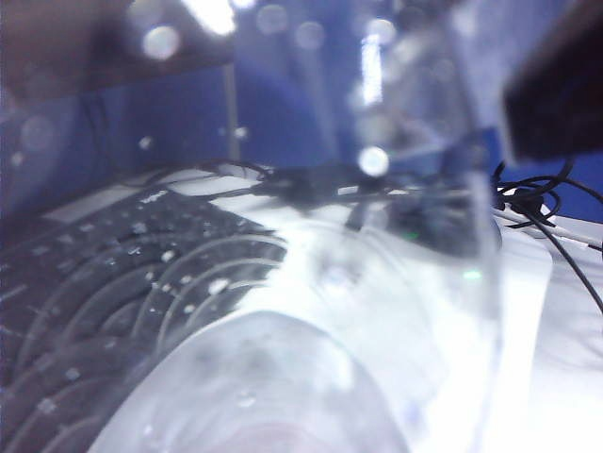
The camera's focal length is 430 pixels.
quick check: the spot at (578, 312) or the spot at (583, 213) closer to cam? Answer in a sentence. Between the spot at (578, 312) and the spot at (583, 213), the lens is nearest to the spot at (578, 312).
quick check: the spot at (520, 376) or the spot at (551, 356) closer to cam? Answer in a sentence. Between the spot at (520, 376) and the spot at (551, 356), the lens is nearest to the spot at (520, 376).
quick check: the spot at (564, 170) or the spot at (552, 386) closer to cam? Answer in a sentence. Between the spot at (564, 170) and the spot at (552, 386), the lens is nearest to the spot at (552, 386).
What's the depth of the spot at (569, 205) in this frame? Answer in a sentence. Looking through the camera, the spot at (569, 205) is about 20.6 in away.
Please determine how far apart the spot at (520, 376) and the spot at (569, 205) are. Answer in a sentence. The distance of the spot at (520, 376) from the spot at (569, 205) is about 13.9 in.
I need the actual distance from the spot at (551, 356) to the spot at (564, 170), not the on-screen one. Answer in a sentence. distance from the spot at (551, 356) to the spot at (564, 170) is roughly 6.3 in
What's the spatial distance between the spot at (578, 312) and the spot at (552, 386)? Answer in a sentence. The vector from the spot at (578, 312) to the spot at (552, 386) has a length of 3.8 in.
